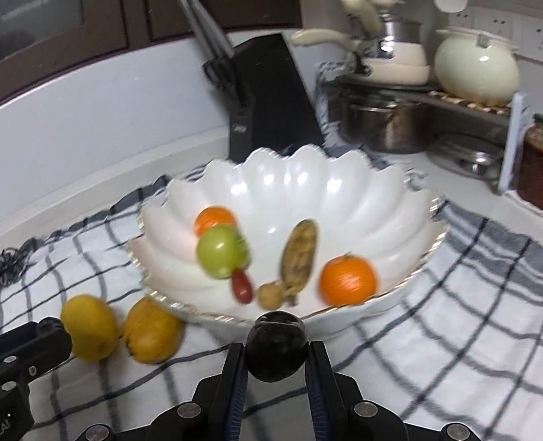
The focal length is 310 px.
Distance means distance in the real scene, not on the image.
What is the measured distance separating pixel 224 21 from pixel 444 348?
0.682 m

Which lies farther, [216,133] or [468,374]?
[216,133]

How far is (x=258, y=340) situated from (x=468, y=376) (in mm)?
177

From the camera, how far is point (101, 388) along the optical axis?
19.8 cm

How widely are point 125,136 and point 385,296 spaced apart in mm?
500

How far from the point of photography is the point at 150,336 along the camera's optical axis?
0.662 ft

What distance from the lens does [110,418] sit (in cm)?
17.4

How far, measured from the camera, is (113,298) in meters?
0.291

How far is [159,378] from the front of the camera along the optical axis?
0.676ft

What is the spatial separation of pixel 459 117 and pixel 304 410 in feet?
2.096

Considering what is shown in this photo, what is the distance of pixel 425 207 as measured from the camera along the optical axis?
10.51 inches

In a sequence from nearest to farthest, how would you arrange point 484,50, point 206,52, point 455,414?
point 455,414 → point 484,50 → point 206,52

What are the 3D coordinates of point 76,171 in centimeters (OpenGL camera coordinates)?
(-34.2, 10.0, -46.5)

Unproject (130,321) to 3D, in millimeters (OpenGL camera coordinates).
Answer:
(-114, -77, -221)

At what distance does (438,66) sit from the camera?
0.444 metres

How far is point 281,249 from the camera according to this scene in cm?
32.0

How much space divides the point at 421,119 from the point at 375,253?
372 mm

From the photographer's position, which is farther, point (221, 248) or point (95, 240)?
point (95, 240)

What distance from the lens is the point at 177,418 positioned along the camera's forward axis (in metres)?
0.063

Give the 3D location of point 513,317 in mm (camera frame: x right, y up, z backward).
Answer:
(222, -79, -210)

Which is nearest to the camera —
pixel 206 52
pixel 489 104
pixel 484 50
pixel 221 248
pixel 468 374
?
pixel 468 374

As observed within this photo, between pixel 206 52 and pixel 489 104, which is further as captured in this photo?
pixel 206 52

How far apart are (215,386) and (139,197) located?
457 millimetres
